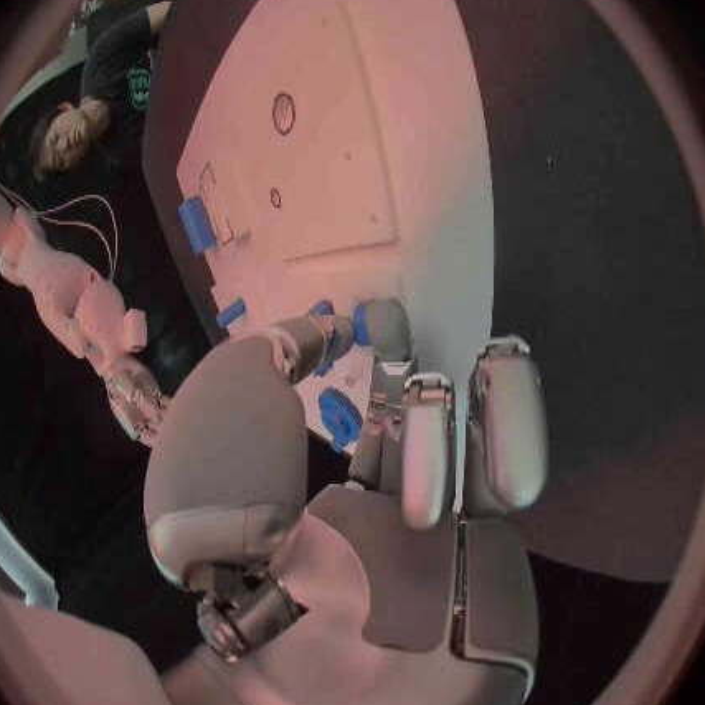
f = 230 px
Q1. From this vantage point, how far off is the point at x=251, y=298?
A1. about 25.1 cm

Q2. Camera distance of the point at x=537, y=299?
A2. about 8.8 cm

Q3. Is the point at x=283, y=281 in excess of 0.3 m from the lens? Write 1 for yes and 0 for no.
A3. 0

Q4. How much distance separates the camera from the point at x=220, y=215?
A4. about 18.5 cm

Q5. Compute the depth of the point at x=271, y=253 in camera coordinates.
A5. about 19.0 cm

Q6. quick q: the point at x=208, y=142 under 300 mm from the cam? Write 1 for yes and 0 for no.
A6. 1

